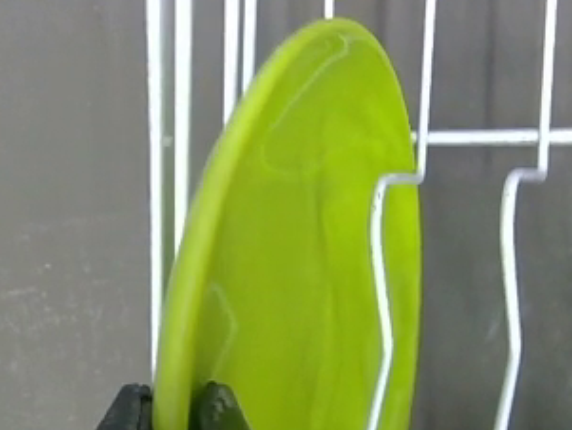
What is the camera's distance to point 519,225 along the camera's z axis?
0.825 feet

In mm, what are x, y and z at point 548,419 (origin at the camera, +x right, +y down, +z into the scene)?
(85, 67, 250)

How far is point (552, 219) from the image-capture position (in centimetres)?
25.1

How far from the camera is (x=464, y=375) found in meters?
0.25

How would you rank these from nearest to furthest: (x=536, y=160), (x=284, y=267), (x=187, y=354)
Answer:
(x=187, y=354) → (x=284, y=267) → (x=536, y=160)

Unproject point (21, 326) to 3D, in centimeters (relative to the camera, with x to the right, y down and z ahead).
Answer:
(-9.8, 4.1, 26.5)

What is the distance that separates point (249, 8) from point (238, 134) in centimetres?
14.1

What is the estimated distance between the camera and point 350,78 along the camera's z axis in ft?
0.57

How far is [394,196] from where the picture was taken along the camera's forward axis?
21.3 centimetres

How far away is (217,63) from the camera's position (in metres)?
0.26

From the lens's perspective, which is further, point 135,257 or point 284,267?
point 135,257

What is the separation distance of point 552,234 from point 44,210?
0.565 ft

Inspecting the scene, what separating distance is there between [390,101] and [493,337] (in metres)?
0.10

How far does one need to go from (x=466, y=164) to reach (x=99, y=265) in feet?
0.42

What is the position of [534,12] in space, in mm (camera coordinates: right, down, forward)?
(76, -62, 252)

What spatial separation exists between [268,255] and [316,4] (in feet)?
0.43

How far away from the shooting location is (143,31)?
0.26 meters

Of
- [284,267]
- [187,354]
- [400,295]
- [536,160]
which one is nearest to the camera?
[187,354]

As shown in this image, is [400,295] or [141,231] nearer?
[400,295]

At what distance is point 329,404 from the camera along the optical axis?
182 millimetres

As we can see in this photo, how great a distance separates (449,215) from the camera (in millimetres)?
253

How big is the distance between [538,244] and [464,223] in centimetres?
2.4

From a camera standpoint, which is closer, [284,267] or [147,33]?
[284,267]
